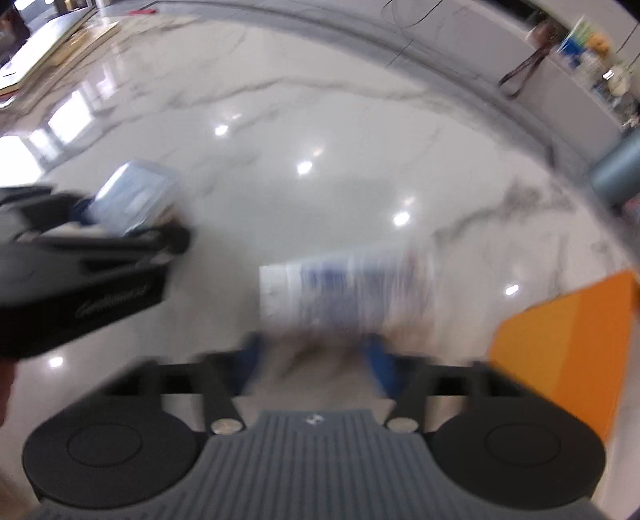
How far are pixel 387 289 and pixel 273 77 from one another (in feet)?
0.769

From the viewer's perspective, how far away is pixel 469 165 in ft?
0.788

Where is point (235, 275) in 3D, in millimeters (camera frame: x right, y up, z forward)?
(-50, -4, 182)

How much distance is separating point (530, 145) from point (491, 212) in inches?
42.93

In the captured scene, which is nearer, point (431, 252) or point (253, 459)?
point (253, 459)

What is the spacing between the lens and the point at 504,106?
97.4cm

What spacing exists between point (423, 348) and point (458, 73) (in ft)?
4.440

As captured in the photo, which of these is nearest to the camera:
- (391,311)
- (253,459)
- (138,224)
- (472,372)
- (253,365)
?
(253,459)

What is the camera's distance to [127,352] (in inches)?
6.19

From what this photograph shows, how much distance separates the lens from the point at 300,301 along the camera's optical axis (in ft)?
0.496

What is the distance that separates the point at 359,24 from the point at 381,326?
4.893 ft

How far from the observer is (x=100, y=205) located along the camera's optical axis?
13.7 centimetres

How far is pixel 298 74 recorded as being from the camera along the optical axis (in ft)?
0.840

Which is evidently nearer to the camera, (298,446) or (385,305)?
(298,446)

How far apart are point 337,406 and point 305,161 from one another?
0.173 metres

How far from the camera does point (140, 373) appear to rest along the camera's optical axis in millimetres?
74

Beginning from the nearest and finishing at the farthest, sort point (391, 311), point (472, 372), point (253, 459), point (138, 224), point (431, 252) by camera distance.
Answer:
point (253, 459), point (472, 372), point (138, 224), point (391, 311), point (431, 252)

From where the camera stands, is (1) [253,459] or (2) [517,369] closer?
(1) [253,459]

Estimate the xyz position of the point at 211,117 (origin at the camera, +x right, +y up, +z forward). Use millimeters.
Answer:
(-90, 131, 225)

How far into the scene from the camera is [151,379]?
72 mm

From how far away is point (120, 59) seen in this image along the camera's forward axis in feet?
0.835

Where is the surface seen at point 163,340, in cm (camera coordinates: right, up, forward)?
(-9.4, -4.4, 16.3)

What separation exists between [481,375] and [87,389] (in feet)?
0.715
